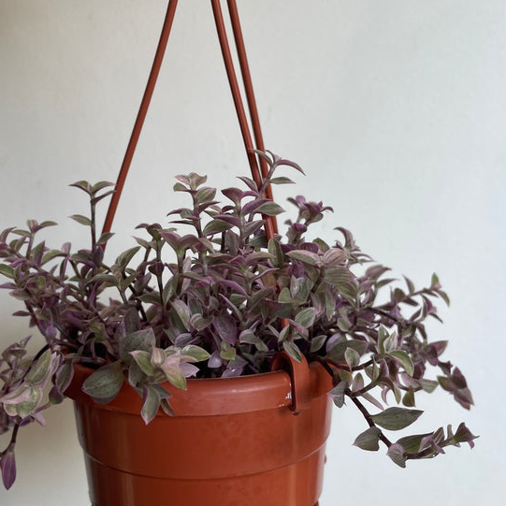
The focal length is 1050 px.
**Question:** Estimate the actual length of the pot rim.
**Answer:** Probably 148 mm.

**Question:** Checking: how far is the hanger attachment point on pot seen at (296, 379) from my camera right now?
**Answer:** 606 mm or so.

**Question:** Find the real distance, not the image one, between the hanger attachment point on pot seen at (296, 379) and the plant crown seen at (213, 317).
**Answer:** approx 61 mm

